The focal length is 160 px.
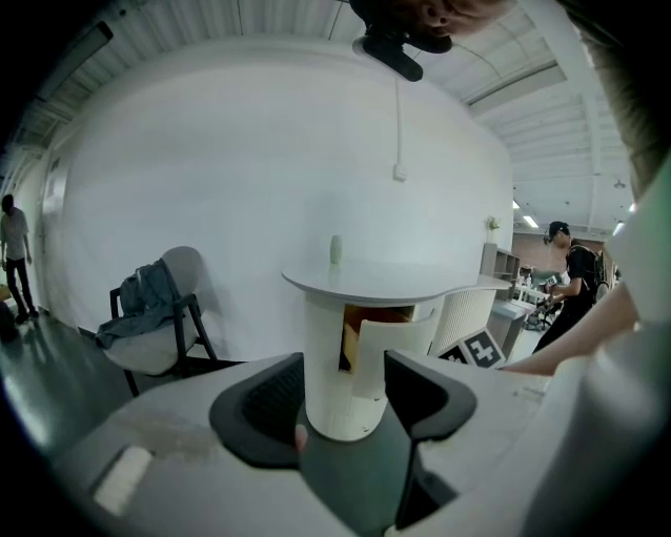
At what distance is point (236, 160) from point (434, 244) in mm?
1352

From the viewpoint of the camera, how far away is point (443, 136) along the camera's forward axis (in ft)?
2.954

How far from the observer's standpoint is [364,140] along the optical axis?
0.784 m

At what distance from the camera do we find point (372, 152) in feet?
2.659

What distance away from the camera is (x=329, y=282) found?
0.370m

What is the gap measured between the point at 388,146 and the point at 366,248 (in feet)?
2.216

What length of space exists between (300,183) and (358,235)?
42.4cm

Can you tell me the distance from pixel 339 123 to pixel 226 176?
0.688 meters

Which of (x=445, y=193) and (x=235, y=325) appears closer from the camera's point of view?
(x=235, y=325)

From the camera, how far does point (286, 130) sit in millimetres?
680

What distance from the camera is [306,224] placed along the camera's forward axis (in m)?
0.806

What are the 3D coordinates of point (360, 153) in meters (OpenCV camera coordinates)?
(0.139, -0.666, 0.796)

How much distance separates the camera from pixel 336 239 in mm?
684

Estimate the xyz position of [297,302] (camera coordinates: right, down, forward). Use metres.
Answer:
(-0.216, 0.189, 0.868)

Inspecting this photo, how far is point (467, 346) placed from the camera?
0.164 meters

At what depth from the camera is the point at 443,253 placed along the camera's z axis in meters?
1.073

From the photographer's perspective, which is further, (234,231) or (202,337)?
(234,231)

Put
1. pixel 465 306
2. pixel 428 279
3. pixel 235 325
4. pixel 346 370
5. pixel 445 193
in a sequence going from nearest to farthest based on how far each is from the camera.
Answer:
pixel 346 370, pixel 428 279, pixel 465 306, pixel 235 325, pixel 445 193

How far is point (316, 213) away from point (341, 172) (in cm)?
27.4

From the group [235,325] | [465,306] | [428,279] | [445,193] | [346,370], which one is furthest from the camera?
[445,193]

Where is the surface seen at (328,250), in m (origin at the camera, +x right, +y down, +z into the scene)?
(-0.037, -0.098, 0.858)

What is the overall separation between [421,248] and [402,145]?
0.714 metres
